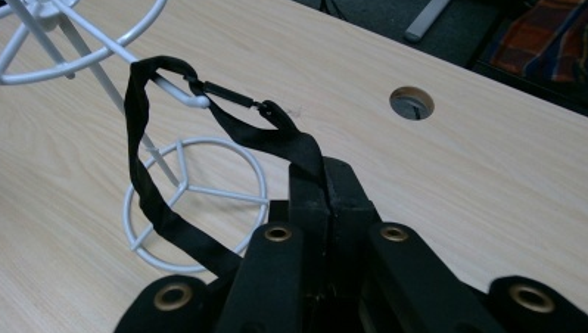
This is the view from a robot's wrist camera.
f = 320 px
The camera sees the spot at pixel [55, 86] at a depth of 15.2 inches.
The camera sees the spot at pixel [128, 291] at a depth of 10.5 inches.
Along the optical axis, the spot at pixel [574, 89] is offset behind the spot at pixel [467, 133] by 21.4 inches.
Between the spot at pixel [487, 164] and the spot at pixel [323, 65], the one that lies farther from the camera is the spot at pixel [323, 65].
